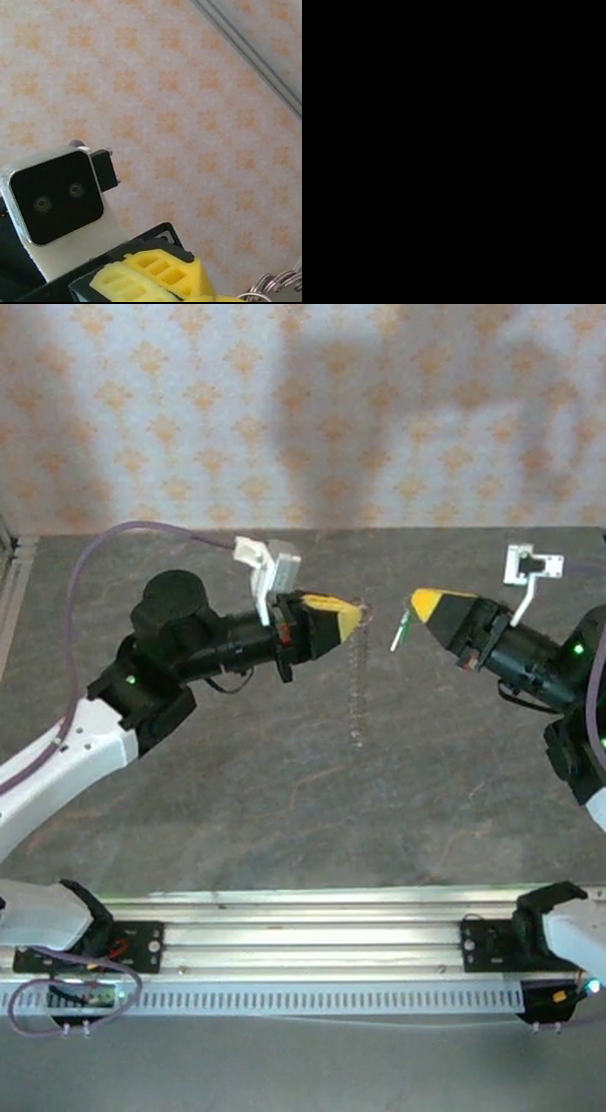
How much distance separates the camera from the spot at (x=33, y=78)? I need it in millimeters. Use a full sentence.

In this image, the depth of the spot at (x=33, y=78) is roughly 804 millimeters.

What's the camera's distance to the spot at (x=23, y=206)? I need it in millimeters. Use a full sentence.

The camera is separated from the spot at (x=23, y=206) by 200 millimeters.

Check whether the spot at (x=127, y=32) lies at a greater depth than the spot at (x=56, y=284).

Yes.

Give me the depth of the spot at (x=156, y=114). I need it in millimeters. Use a full sentence.

Along the camera's viewing axis, the spot at (x=156, y=114) is 847 millimeters out.

how far apart the spot at (x=156, y=114) and the spot at (x=30, y=301)
I need it in millimeters. Use a full sentence.

The estimated distance from the spot at (x=30, y=301) to the spot at (x=156, y=114) is 672 millimeters.

Next: the spot at (x=30, y=301) or the spot at (x=259, y=153), which is closer to the camera? Use a full sentence.

In this photo, of the spot at (x=30, y=301) and the spot at (x=259, y=153), the one closer to the camera is the spot at (x=30, y=301).

Based on this photo, what's the distance between the spot at (x=56, y=284) and the spot at (x=127, y=32)? I need it in millimeters. Use a full sentence.

The real-world distance between the spot at (x=56, y=284) and the spot at (x=127, y=32) is approximately 720 millimeters.

